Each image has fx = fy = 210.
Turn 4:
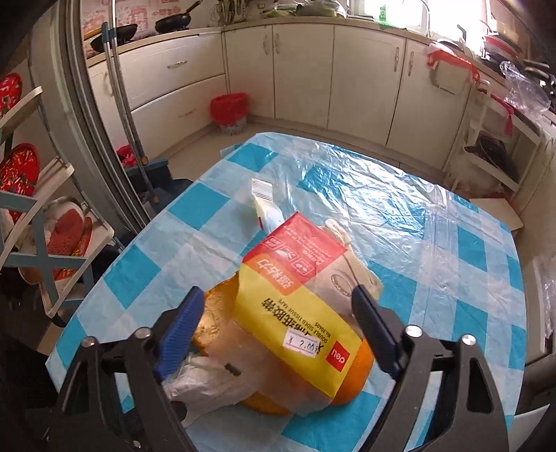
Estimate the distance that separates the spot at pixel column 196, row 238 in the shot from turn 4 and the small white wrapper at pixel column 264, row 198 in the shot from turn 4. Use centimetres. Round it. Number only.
9
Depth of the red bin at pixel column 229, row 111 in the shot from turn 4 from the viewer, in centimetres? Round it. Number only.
115
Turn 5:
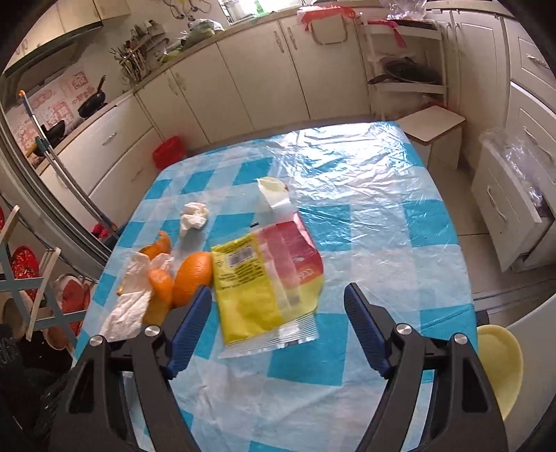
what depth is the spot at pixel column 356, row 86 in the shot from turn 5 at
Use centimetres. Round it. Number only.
90
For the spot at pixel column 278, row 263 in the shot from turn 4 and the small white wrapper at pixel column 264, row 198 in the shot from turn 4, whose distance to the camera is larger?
small white wrapper at pixel column 264, row 198 in the shot from turn 4
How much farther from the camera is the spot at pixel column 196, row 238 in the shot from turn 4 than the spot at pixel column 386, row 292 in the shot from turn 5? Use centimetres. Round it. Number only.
6
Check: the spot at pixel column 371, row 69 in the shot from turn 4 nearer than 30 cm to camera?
no
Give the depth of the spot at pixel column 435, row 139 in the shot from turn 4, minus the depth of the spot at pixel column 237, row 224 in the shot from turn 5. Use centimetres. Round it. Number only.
58
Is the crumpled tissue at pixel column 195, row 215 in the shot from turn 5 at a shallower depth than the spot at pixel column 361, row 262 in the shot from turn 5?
no
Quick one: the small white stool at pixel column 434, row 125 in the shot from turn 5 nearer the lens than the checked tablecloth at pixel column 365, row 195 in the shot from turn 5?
no
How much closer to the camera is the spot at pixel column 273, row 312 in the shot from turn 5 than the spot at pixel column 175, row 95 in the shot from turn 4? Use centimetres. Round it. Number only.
77
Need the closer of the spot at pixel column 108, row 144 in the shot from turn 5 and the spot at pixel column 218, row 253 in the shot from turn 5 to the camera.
spot at pixel column 218, row 253 in the shot from turn 5
